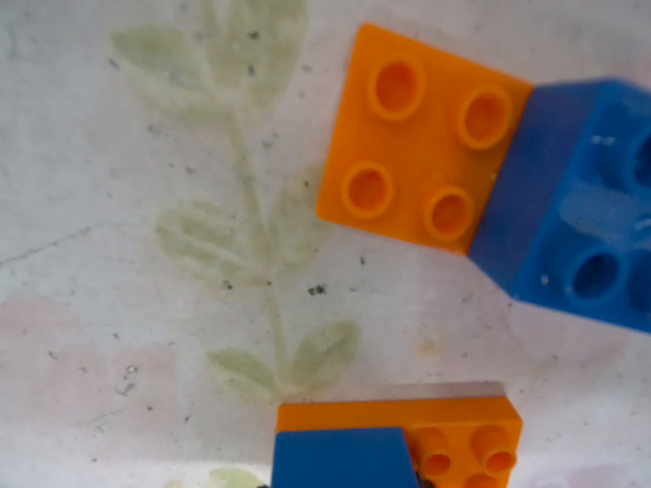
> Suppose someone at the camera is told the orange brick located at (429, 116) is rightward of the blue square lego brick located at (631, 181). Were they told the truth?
no
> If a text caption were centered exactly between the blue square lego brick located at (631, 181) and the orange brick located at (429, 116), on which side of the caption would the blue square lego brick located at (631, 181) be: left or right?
right
